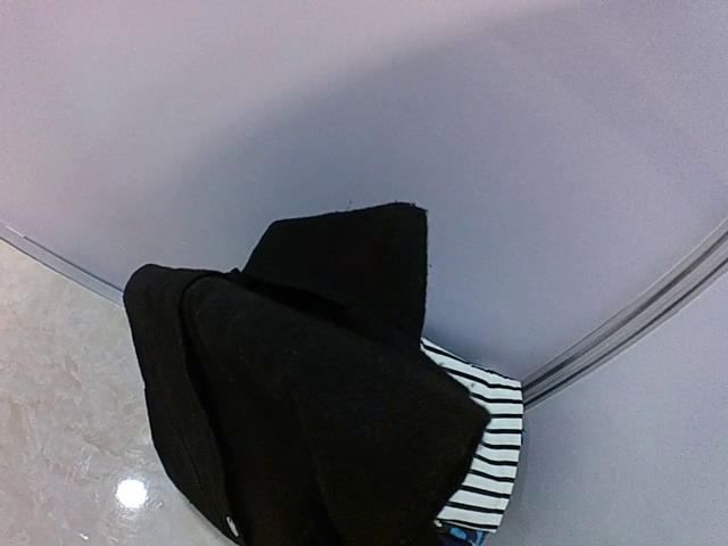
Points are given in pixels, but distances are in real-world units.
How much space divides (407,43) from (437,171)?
105 millimetres

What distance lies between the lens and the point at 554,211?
0.309m

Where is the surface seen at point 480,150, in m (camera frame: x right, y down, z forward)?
(0.089, -0.094, 0.284)

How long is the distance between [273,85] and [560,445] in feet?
1.647

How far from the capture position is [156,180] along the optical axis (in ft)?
1.116

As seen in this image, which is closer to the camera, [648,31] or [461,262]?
[648,31]

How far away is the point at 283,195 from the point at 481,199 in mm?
172

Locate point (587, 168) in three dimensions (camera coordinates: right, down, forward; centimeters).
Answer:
(18.2, -8.4, 27.7)

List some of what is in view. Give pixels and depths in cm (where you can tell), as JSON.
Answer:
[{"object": "black garment", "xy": [330, 398]}, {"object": "black-and-white striped garment", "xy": [491, 444], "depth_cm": 37.2}]

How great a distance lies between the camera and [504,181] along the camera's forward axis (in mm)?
299

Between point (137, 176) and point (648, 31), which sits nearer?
point (648, 31)

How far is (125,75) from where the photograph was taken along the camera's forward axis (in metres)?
0.266

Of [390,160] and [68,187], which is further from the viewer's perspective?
[68,187]

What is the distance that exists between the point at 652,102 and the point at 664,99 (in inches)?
0.49

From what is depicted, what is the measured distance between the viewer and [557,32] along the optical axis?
0.209 m

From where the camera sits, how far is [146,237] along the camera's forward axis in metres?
0.394

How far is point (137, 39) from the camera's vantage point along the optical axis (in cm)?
24.2

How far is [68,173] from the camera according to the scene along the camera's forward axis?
343mm
